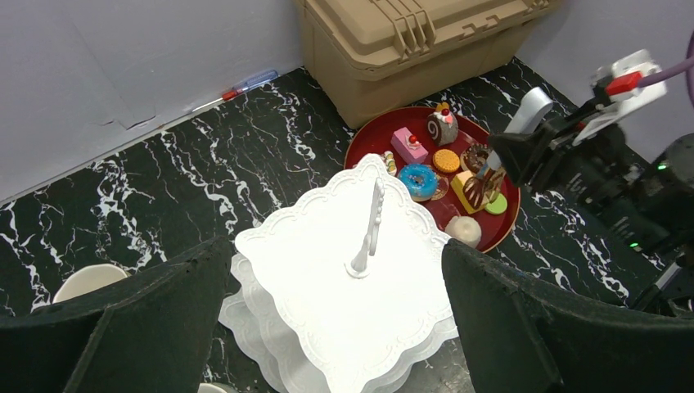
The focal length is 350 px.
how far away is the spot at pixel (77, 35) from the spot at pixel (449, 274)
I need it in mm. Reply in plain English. Approximately 584 mm.
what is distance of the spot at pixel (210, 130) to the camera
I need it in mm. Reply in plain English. Around 642 mm.
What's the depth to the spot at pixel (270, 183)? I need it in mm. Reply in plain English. It's about 601 mm away.
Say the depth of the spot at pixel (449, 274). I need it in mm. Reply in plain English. Roughly 139 mm.
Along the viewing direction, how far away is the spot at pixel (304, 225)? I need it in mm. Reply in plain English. About 294 mm from the camera.
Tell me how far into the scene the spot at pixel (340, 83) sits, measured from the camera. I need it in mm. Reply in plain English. The spot at pixel (340, 83) sits about 588 mm away.
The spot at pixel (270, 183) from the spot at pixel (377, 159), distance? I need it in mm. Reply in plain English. Best guess: 323 mm.
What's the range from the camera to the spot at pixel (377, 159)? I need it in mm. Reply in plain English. I'd estimate 316 mm.
